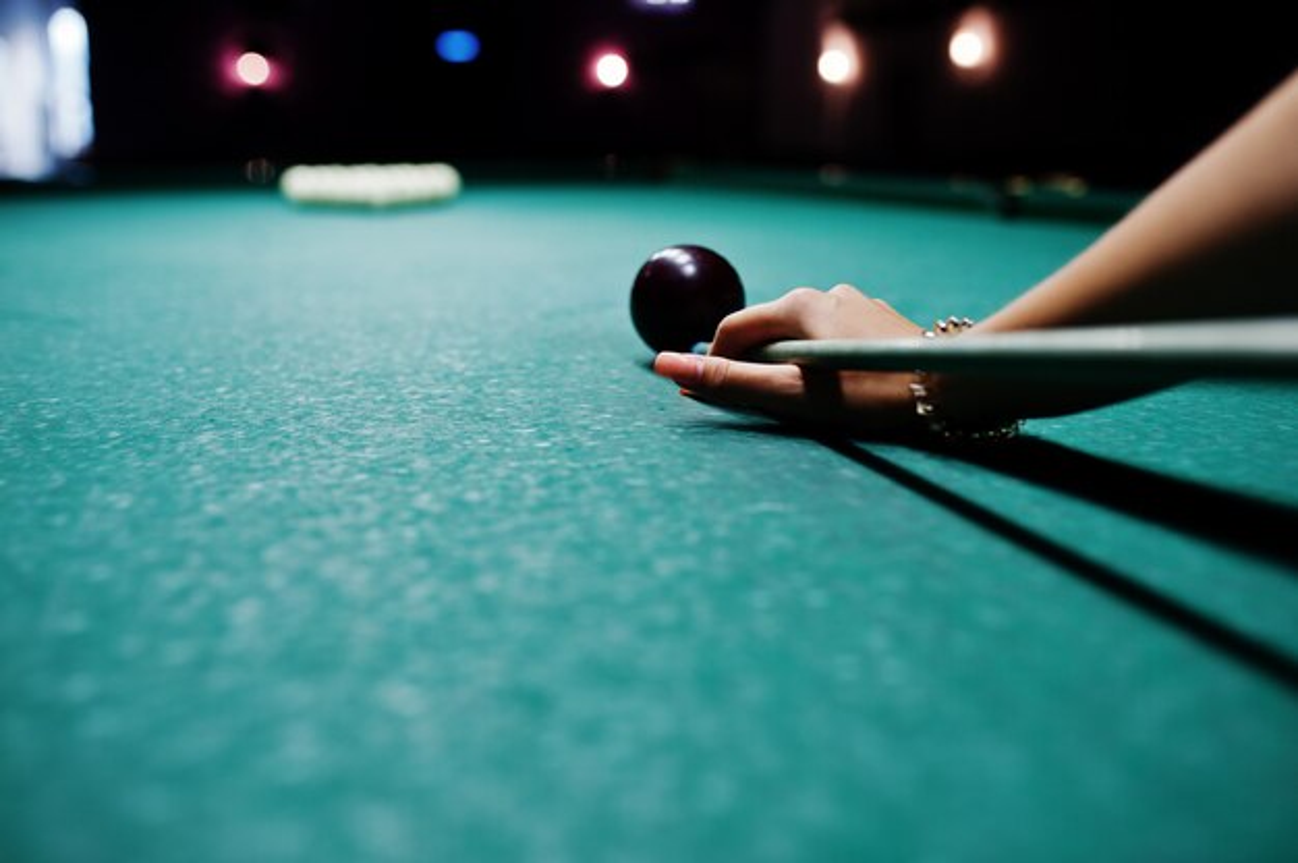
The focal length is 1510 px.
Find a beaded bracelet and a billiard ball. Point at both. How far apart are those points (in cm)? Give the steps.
Beaded bracelet: pixel (936, 411), depth: about 73.9 cm
Billiard ball: pixel (683, 297), depth: about 93.3 cm
Difference across the image: about 14.0 cm
Depth difference = 93.3 - 73.9 = 19.4 cm
Distance = sqrt(difference across the image^2 + depth difference^2) = sqrt(14.0^2 + 19.4^2) = 23.9 cm
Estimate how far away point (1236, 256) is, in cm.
57.7
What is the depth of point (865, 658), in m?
0.543
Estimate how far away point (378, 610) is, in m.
0.575
